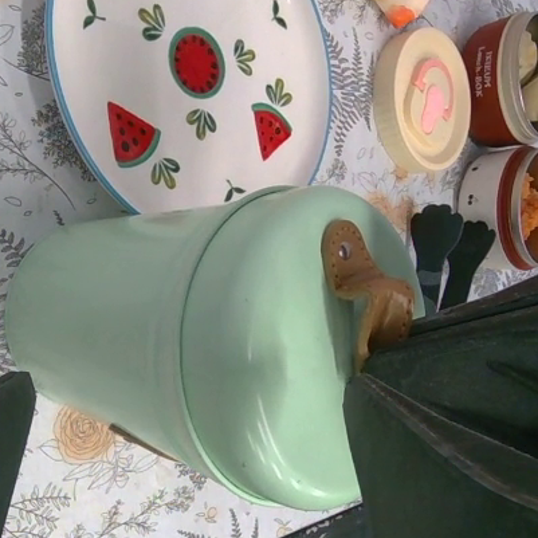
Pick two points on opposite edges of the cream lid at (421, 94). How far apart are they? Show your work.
Real size: about 11.2 cm
Edge pixels: (417, 30), (427, 172)
Size in the image = sqrt((427 - 417)^2 + (172 - 30)^2) = 142 px
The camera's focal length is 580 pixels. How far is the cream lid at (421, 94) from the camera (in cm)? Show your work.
Depth = focal length * real size / size in the image = 580 * 11.2 / 142 = 45.7 cm
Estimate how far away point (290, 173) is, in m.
0.390
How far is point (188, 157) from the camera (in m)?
0.343
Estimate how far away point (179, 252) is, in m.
0.193
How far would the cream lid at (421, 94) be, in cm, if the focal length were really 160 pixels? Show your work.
Depth = focal length * real size / size in the image = 160 * 11.2 / 142 = 12.6 cm
